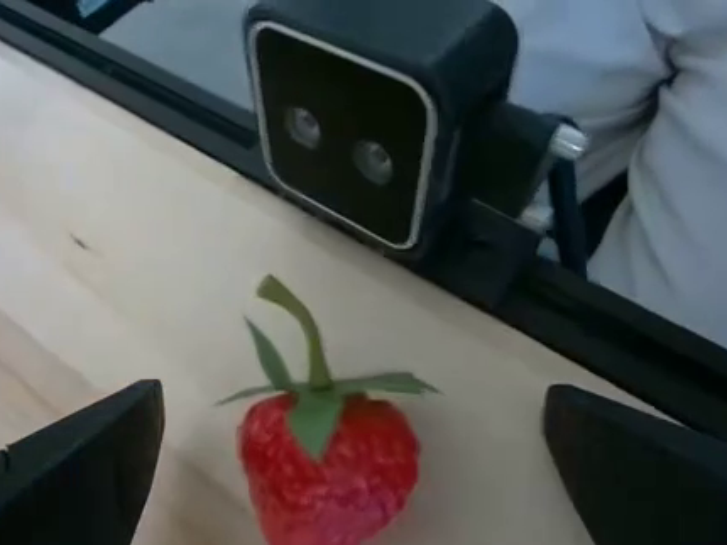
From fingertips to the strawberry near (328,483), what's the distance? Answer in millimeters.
28 mm
